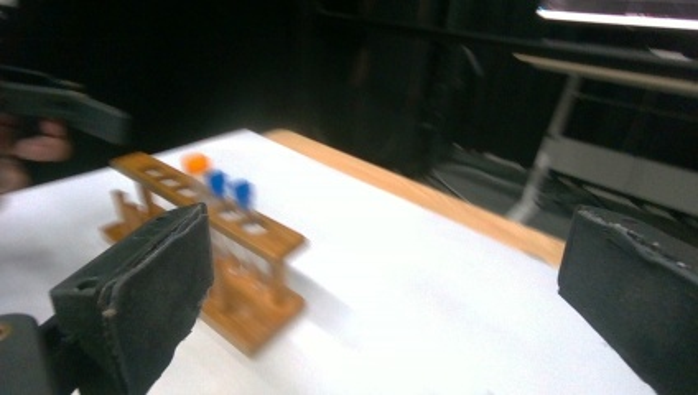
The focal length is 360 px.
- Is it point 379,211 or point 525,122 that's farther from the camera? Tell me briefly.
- Point 525,122 sits farther back.
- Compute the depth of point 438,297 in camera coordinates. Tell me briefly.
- The depth is 0.36 m.
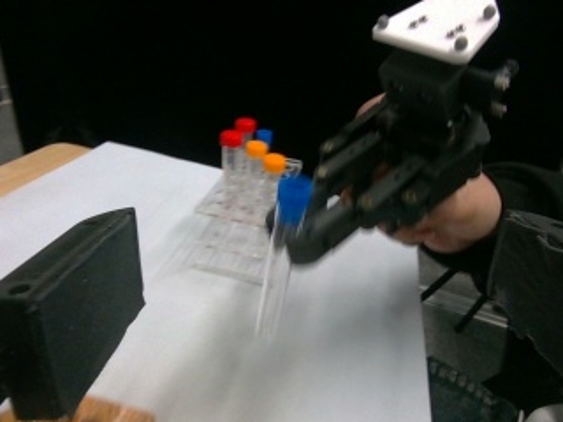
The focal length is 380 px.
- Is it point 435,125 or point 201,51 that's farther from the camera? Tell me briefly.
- Point 201,51 sits farther back.
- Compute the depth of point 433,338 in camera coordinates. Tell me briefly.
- The depth is 1.18 m.
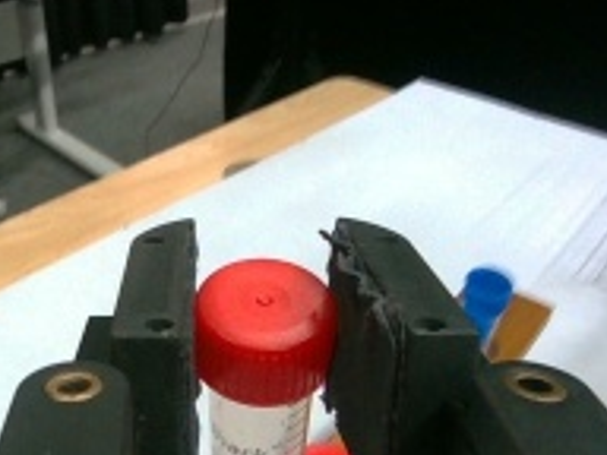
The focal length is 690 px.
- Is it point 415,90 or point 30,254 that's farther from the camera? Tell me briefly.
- Point 415,90 sits farther back.
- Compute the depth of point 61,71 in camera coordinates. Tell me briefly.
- The depth is 2.38 m.
